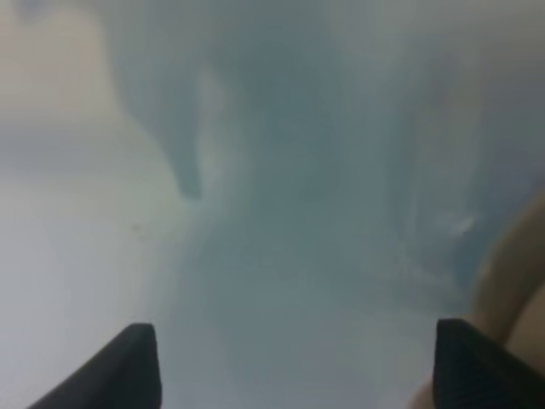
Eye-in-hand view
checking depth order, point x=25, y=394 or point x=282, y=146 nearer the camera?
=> Point x=282, y=146
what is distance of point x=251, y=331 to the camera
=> Approx. 19.1 centimeters
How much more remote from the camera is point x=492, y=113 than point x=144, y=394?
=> Approx. 2.1 centimeters
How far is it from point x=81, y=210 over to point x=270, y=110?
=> Approx. 8.1 centimeters
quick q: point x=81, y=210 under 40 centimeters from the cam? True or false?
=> True
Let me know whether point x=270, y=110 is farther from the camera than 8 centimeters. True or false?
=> True
